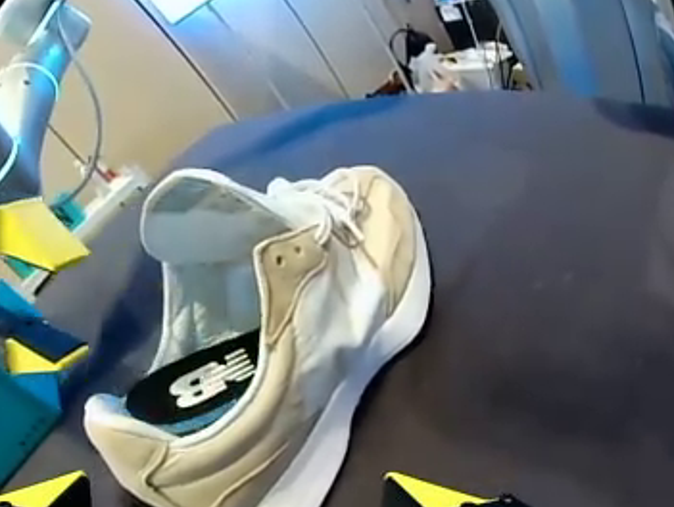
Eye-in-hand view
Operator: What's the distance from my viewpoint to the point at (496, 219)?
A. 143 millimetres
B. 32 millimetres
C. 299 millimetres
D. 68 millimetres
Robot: C.
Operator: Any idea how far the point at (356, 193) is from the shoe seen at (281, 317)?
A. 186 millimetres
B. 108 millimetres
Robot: B.
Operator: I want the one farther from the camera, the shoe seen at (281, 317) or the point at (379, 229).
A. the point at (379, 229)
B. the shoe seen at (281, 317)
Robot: A.
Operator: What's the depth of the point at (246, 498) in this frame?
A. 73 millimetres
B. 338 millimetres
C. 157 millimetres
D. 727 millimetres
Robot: C.
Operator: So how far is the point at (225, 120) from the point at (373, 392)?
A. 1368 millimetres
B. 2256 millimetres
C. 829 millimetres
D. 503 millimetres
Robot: B.
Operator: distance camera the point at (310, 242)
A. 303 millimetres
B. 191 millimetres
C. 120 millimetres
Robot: B.
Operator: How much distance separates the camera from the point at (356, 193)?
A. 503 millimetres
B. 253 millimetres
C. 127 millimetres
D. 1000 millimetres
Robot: B.
